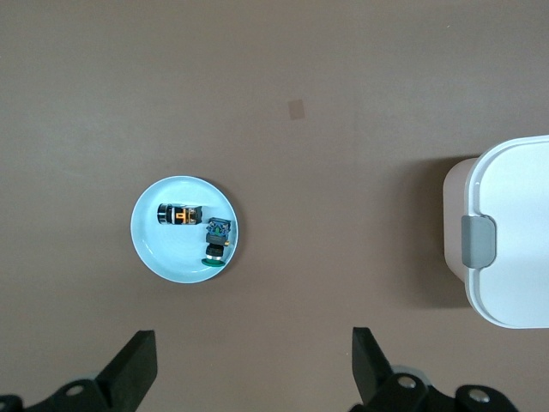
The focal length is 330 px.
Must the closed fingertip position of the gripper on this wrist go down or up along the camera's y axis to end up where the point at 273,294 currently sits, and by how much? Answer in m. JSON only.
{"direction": "down", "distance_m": 0.088}

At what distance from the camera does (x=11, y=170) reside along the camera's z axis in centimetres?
58.5

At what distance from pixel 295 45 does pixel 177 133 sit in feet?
0.784

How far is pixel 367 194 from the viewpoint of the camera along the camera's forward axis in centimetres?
55.1

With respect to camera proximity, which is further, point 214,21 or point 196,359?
point 196,359

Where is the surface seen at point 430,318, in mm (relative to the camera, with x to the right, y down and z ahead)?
(266, 189, 574)

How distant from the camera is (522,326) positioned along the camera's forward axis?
41.0 centimetres

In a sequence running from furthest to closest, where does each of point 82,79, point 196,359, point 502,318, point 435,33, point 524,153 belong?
point 196,359
point 82,79
point 435,33
point 502,318
point 524,153

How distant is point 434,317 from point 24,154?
771 millimetres

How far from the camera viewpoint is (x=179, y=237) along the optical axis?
57.8cm

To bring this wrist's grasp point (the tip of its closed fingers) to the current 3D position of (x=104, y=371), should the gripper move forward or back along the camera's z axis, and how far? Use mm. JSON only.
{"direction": "back", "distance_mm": 48}

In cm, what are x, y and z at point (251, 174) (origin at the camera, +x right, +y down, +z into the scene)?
(-4.3, -5.9, 55.9)

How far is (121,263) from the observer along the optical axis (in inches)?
23.48

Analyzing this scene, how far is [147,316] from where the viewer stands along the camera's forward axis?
60.7 cm

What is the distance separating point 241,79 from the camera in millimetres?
538

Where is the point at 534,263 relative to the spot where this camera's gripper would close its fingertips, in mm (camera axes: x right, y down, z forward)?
(321, 3, 233)

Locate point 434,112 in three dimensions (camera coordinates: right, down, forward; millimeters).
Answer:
(251, -156, 526)

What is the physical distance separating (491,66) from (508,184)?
238 mm

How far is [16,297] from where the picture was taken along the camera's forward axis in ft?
2.028

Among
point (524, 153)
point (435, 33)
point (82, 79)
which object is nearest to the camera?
point (524, 153)

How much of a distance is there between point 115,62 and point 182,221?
0.287m

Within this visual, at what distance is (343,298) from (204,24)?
510 millimetres

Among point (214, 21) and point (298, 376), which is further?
point (298, 376)

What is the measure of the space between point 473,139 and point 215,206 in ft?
1.426

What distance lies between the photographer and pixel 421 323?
22.66 inches

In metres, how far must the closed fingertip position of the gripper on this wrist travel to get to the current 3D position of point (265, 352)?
0.479
